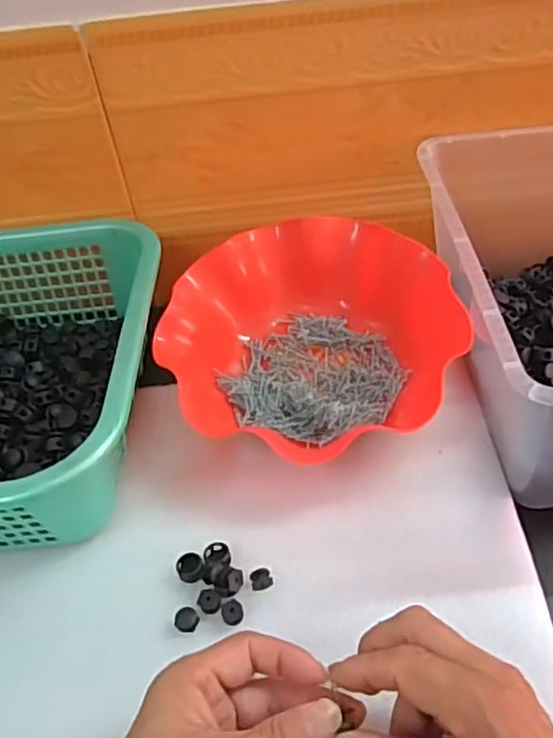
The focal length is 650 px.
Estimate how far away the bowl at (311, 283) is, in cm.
50.8
